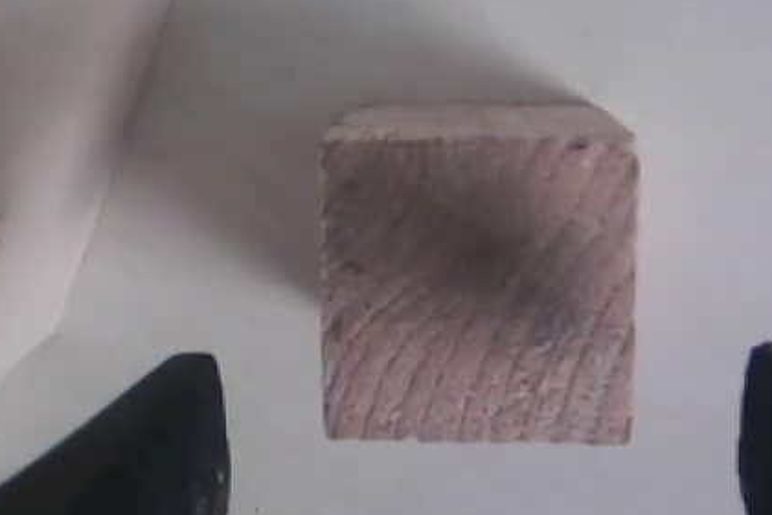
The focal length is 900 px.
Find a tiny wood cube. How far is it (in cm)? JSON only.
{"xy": [478, 258], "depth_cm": 14.1}
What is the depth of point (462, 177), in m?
0.14
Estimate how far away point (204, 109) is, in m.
0.19
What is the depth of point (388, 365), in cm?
14.4
